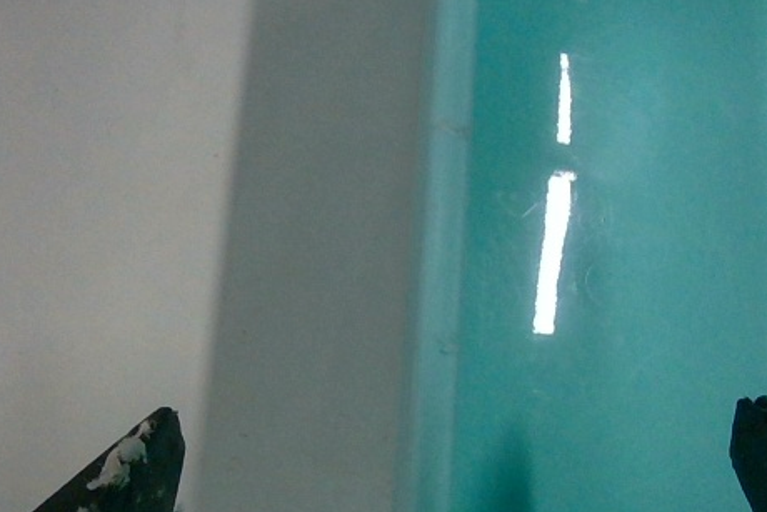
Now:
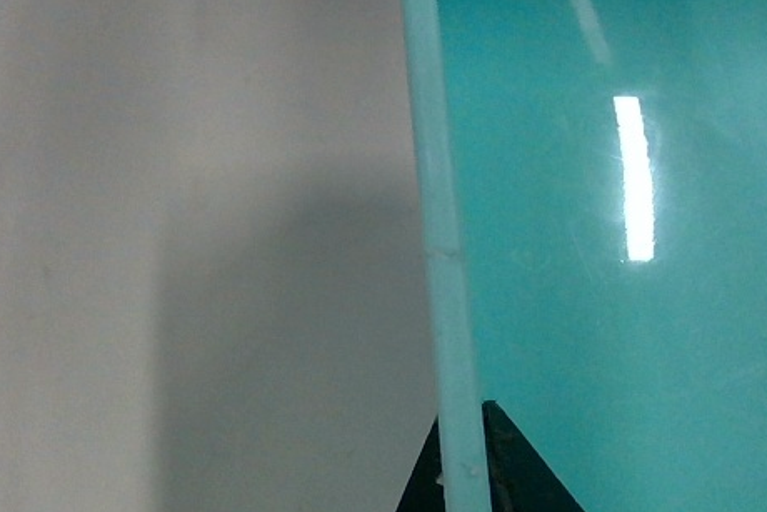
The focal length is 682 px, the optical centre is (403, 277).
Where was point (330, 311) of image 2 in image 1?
[368, 225]
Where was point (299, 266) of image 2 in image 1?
[324, 150]
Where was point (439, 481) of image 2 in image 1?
on the gripper
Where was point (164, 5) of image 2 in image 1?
out of view
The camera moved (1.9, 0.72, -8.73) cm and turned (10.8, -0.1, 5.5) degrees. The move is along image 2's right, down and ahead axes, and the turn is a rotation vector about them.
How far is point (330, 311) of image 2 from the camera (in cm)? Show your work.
Same point in image 1: (368, 225)
Lens distortion: small
Without the rotation = (368, 225) rotated by (-10.8, 0.1, -5.5) degrees = (370, 357)
Parallax in y = 357 − 311 = 46 px
Pixels from centre = 357 − 277 = 80 px
Depth = (focal length × move down − pixels from centre × move ahead) ÷ parallax = (682 × 0.72 − 80 × (-8.73)) ÷ 46 = (491.04 − (-698.4)) ÷ 46 = 1189.44 ÷ 46 = 25.9 cm
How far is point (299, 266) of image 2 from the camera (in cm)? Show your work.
Same point in image 1: (324, 150)
Lens distortion: small
Without the rotation = (324, 150) rotated by (-10.8, 0.1, -5.5) degrees = (321, 288)
Parallax in x = 321 − 299 = 22 px
Pixels from centre = 321 − 403 = -82 px
Depth = (focal length × move right − pixels from centre × move ahead) ÷ parallax = (682 × 1.9 − (-82) × (-8.73)) ÷ 22 = (1295.8 − 715.86) ÷ 22 = 579.94 ÷ 22 = 26.4 cm
